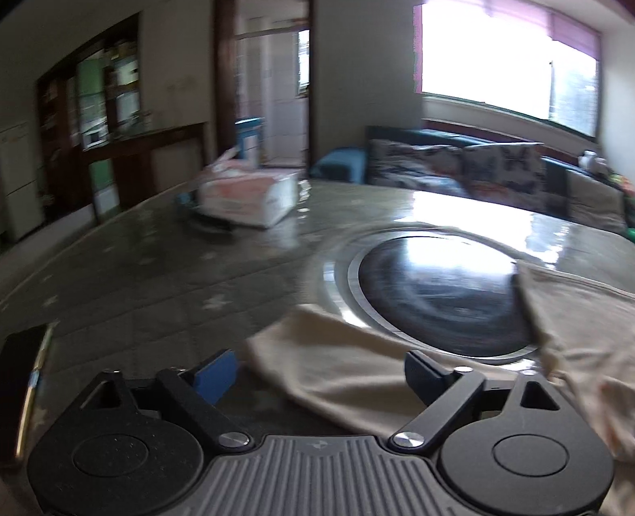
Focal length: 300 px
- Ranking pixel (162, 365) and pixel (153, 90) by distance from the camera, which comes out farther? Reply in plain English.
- Pixel (153, 90), by depth.
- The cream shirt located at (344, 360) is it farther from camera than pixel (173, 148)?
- No
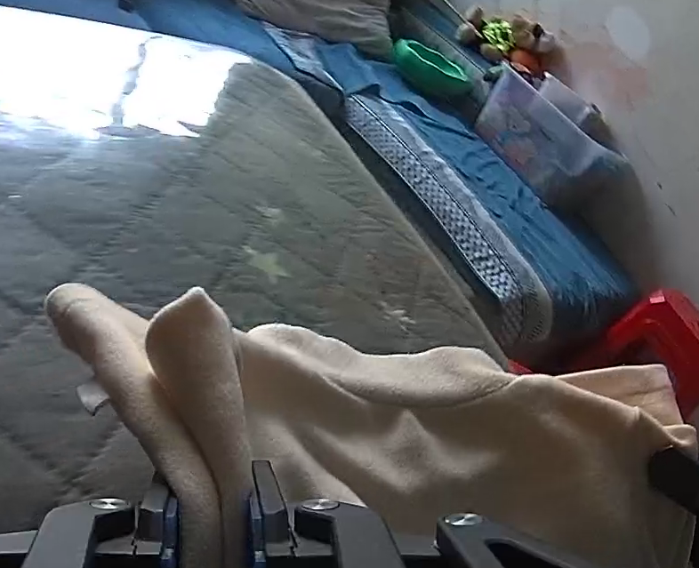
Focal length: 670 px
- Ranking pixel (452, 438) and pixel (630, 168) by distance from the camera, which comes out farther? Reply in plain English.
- Pixel (630, 168), by depth.
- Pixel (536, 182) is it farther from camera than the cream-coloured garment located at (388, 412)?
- Yes
